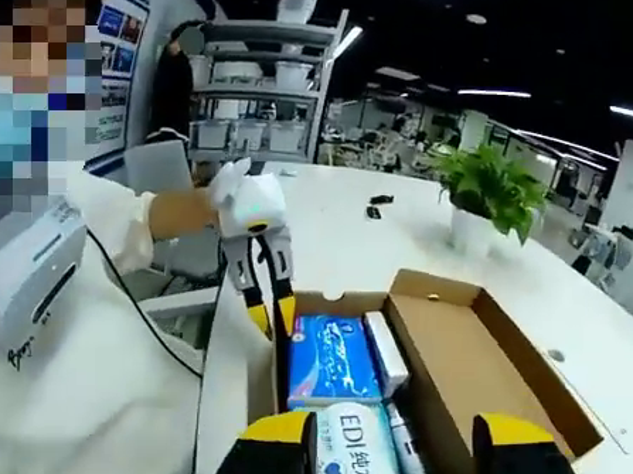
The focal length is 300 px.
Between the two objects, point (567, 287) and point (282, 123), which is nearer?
point (567, 287)

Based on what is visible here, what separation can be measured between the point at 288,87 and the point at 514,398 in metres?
2.566

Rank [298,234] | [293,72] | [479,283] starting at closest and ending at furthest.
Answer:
1. [479,283]
2. [298,234]
3. [293,72]

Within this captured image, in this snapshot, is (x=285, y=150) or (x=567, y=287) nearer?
(x=567, y=287)

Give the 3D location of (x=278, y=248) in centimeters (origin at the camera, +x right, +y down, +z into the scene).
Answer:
(-4.5, 1.3, 35.3)

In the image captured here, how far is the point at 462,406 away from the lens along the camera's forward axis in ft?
0.725

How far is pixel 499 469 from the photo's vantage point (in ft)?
0.173

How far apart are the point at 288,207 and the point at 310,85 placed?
72.20 inches

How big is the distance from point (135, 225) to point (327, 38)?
7.692ft

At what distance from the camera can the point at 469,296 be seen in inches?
16.31

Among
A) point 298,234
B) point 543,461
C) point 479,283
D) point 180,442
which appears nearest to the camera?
point 543,461

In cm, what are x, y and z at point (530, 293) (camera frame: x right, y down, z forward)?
(55.2, 13.5, 62.4)

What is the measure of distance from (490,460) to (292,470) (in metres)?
0.061

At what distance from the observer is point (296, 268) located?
617 millimetres

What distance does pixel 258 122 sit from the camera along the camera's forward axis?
2.472 m

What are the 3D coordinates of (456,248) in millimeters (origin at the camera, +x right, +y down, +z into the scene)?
(410, 27, 811)

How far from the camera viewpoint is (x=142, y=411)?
254 mm

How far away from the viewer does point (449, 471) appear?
0.601ft

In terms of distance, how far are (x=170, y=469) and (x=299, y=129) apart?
8.387 ft

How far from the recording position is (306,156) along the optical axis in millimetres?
2514

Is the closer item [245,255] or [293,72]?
[245,255]

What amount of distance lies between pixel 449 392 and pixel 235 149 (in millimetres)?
2636

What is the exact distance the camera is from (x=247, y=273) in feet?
1.126
